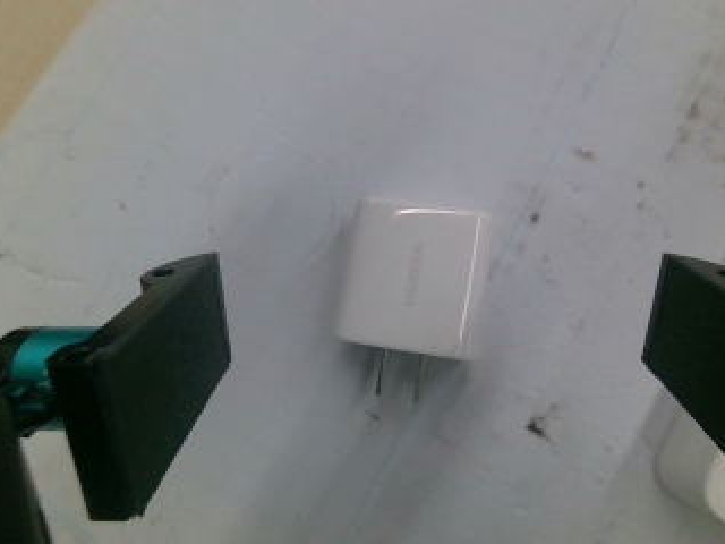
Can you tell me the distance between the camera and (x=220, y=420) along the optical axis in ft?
0.602

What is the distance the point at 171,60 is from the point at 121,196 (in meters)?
0.062

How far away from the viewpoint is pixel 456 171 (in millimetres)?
188

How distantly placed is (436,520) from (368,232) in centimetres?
10.2

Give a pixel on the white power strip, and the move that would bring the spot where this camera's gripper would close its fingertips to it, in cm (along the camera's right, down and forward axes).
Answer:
(705, 495), offset (8.1, 5.6, 2.1)

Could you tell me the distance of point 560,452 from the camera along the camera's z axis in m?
0.166

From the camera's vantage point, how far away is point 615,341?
0.170 m

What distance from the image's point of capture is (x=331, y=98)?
0.657 feet

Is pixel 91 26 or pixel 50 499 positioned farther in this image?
pixel 91 26

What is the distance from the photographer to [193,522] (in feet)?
0.586

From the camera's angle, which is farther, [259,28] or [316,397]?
[259,28]

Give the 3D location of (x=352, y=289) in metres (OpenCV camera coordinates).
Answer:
(-0.003, 0.005, 0.159)

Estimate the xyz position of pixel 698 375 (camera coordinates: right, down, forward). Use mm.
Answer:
(62, 19, 86)

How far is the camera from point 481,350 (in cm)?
17.6

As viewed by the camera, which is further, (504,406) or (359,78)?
(359,78)

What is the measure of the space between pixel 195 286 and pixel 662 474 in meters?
0.162

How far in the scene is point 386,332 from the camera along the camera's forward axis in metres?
0.154

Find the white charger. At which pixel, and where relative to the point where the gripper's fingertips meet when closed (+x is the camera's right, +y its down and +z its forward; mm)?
(415,277), offset (1, -6, 43)

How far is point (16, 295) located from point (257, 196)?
0.104 m
